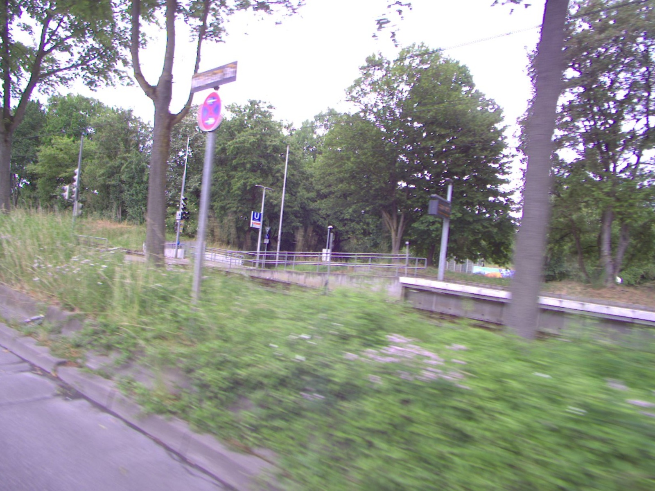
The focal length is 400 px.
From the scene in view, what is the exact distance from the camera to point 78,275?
4.80 m

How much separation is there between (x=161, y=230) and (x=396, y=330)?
16.4 feet

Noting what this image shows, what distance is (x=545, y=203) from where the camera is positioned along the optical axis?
158 inches

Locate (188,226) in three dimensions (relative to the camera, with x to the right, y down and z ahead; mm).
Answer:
(-11402, -1489, 32696)

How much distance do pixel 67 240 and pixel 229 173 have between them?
24.1 metres

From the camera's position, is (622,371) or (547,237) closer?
(622,371)

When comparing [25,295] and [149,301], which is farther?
[25,295]

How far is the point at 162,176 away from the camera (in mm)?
7397

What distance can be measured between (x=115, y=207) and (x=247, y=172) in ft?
48.0

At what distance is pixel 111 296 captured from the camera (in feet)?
16.5

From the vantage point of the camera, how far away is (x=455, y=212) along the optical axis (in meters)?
19.1

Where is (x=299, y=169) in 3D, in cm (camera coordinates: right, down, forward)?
(-230, -592, 3278)

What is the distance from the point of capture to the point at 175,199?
110 feet

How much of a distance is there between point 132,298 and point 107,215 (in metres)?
37.5

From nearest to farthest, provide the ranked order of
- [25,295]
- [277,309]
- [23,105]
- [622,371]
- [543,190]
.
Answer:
[622,371] < [543,190] < [277,309] < [25,295] < [23,105]

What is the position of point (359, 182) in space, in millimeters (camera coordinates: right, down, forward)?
(1619, -3054, 20650)

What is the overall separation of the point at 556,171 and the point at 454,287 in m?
11.2

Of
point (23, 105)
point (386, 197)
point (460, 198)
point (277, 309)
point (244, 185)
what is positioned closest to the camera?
point (277, 309)

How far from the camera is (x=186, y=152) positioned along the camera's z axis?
3770 cm

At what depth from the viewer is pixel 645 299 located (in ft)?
47.9

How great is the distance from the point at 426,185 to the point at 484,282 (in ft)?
18.2

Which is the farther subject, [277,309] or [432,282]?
[432,282]

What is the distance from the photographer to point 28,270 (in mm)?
5430
